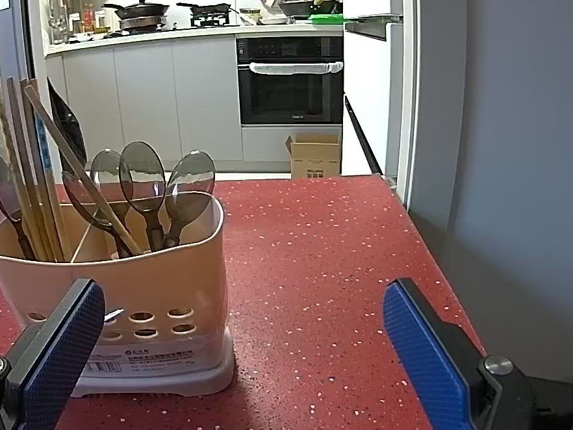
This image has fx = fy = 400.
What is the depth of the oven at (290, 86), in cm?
204.6
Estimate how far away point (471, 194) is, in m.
0.504
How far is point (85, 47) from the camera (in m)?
2.069
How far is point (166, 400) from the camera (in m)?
0.255
